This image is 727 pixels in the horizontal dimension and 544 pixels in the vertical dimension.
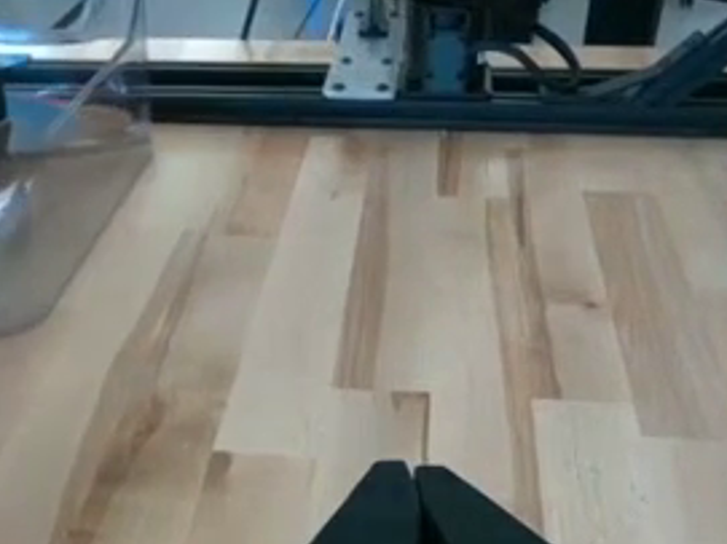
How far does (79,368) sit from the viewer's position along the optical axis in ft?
1.291

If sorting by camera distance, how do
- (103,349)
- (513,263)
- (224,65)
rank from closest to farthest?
(103,349)
(513,263)
(224,65)

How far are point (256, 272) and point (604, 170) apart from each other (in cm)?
23.9

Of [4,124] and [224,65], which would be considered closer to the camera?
[4,124]

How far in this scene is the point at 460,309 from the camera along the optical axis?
1.419 ft

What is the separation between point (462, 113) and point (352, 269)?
19.3 cm

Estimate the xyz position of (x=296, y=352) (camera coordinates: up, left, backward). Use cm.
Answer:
(-3.8, 3.2, -40.3)

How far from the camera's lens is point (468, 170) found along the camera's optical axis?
561 millimetres

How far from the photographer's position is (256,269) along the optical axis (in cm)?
46.4

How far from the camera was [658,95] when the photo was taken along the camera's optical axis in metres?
0.601

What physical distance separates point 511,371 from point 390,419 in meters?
0.063

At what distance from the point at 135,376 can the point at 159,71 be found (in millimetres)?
353

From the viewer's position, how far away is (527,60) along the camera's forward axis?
64.9cm

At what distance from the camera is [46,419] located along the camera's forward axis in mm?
365

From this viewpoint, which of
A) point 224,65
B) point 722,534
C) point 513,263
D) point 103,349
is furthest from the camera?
point 224,65

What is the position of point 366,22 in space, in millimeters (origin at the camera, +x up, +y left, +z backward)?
(184, -1, -667)

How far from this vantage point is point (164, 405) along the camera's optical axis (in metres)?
0.372

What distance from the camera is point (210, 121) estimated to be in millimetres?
624

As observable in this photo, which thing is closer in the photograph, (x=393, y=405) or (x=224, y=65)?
(x=393, y=405)

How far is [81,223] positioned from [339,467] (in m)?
0.228

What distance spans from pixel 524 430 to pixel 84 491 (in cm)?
18.0

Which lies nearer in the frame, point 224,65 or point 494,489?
point 494,489

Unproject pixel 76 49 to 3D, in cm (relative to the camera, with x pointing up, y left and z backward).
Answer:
(16.7, 21.7, -66.4)
